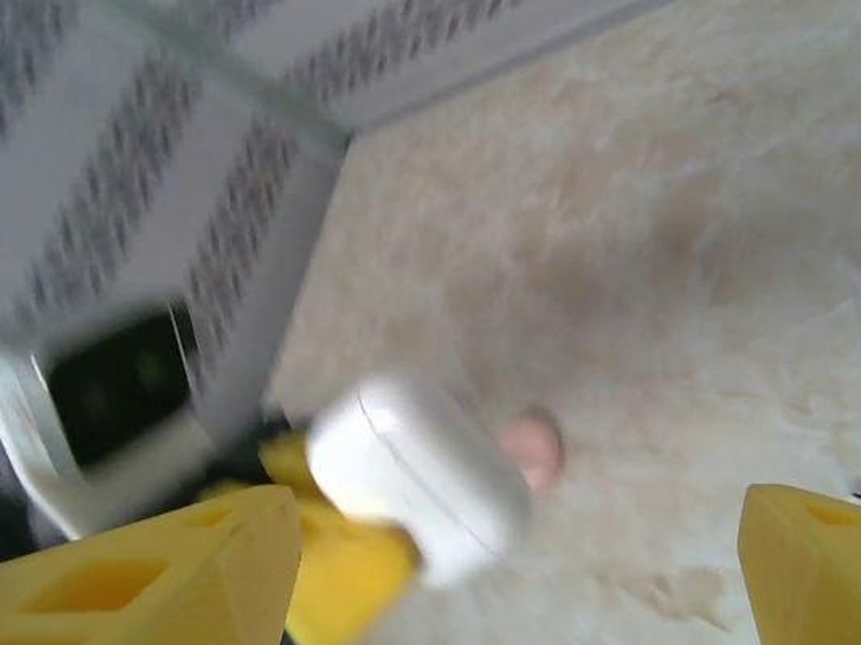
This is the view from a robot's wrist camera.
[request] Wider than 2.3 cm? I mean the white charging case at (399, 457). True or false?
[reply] true
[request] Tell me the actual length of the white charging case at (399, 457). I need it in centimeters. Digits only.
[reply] 5.6
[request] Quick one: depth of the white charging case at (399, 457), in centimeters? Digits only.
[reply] 15.4
